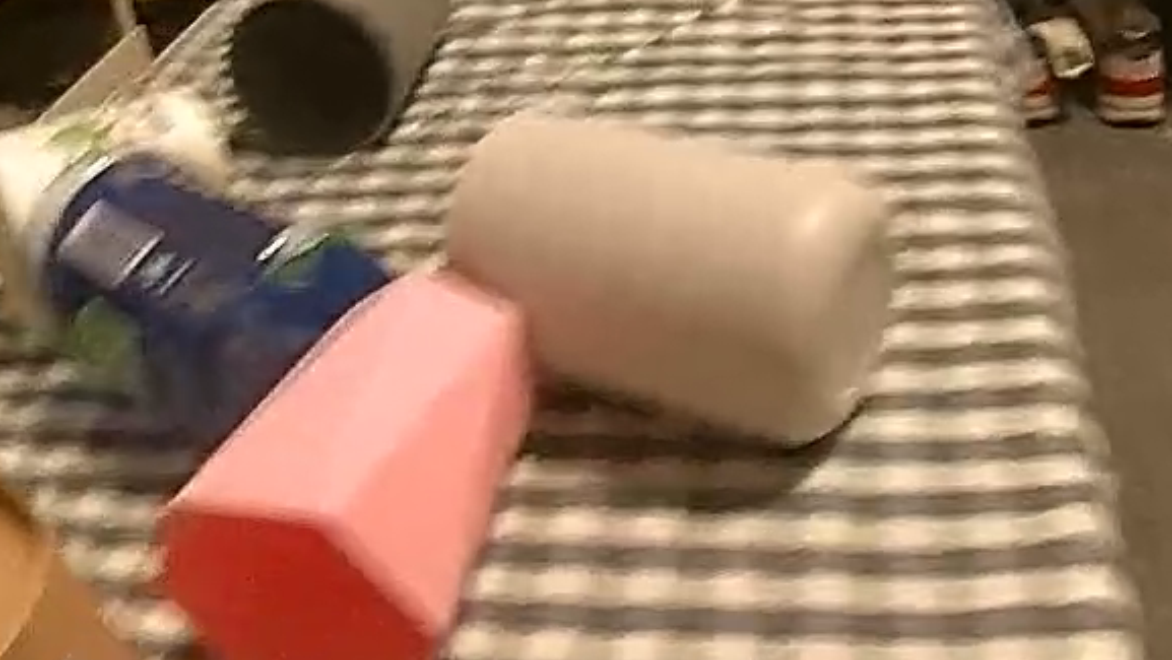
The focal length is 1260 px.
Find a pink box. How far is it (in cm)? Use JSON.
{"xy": [323, 539], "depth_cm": 23.2}
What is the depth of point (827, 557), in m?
0.287
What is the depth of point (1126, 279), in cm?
119.6
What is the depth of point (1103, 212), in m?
1.292
